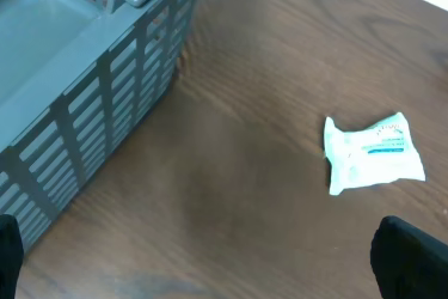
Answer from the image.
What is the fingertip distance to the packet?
394 millimeters
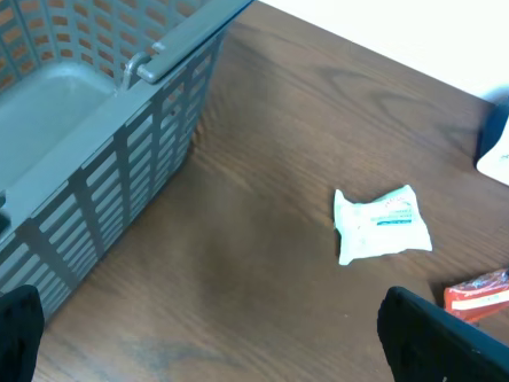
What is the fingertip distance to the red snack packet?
435 millimeters
